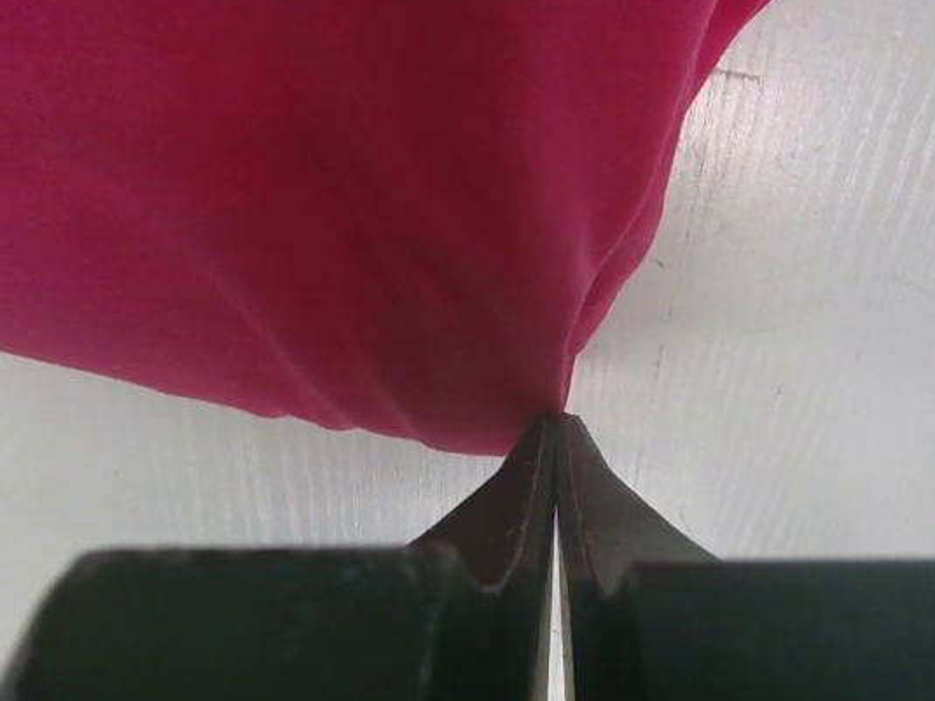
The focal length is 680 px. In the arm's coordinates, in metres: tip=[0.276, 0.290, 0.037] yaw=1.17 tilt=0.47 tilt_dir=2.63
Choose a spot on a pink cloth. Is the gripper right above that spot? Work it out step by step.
Pink cloth: at (332, 166)
Where the gripper would land: (550, 384)
Error right in the image ≈ -0.032 m
Error up in the image ≈ 0.061 m
Image right, in the arm's axes = (cos(yaw), sin(yaw)) = (cos(1.17), sin(1.17)) = (0.390, 0.921)
Image up, in the arm's axes = (-sin(yaw), cos(yaw)) = (-0.921, 0.390)
Move = error right * image right + error up * image up = -0.032 * (0.390, 0.921) + 0.061 * (-0.921, 0.390) = (-0.069, -0.006) m
Goal = tip + move = (0.276, 0.290) + (-0.069, -0.006) = (0.207, 0.284) m
Distance to move = sqrt((-0.069)^2 + (-0.006)^2) = 0.069 m
Lined up (within 0.02 m)? 0.069 >= 0.02, so no
